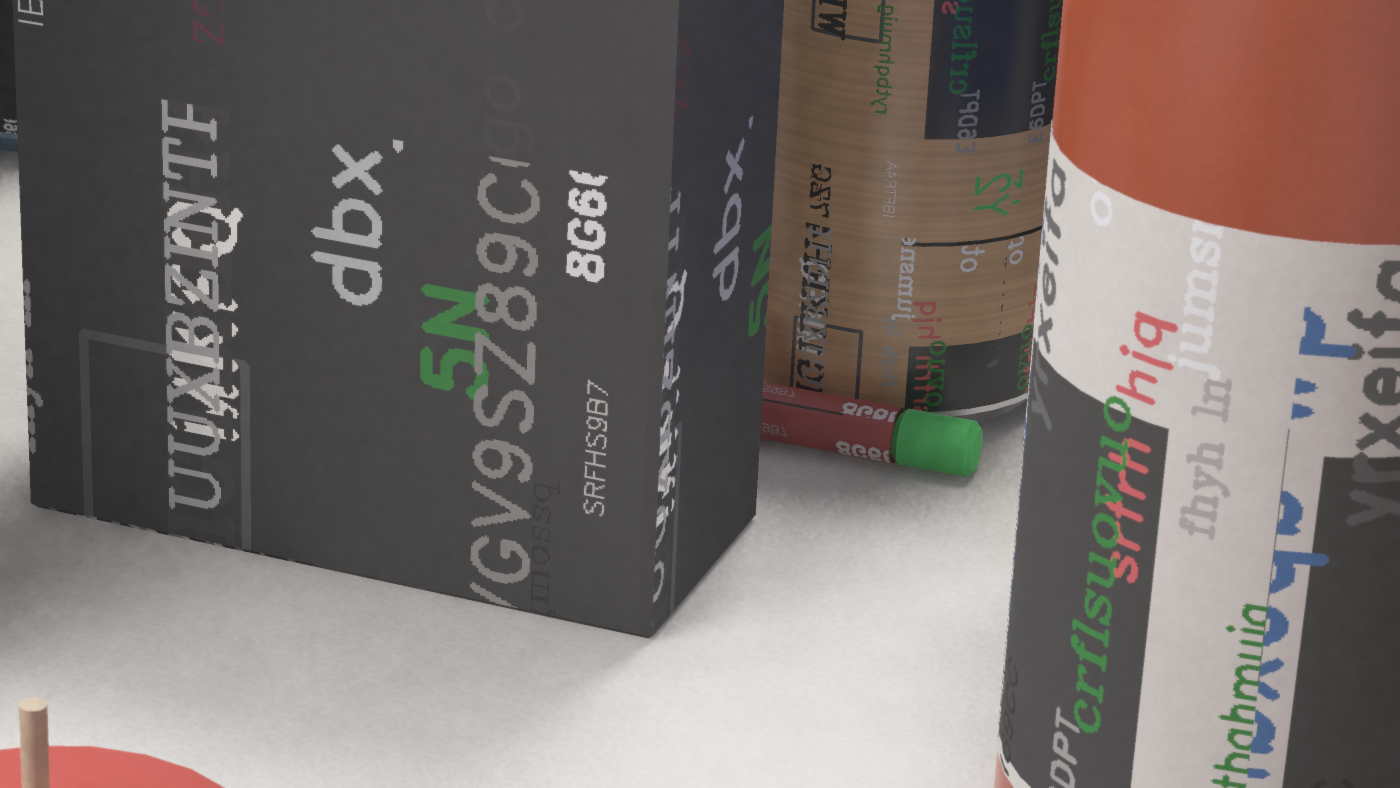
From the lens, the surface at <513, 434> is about 473 mm away.
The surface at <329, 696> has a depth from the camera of 460 mm.
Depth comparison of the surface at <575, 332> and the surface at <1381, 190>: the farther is the surface at <575, 332>.
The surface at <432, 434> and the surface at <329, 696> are 40 mm apart.
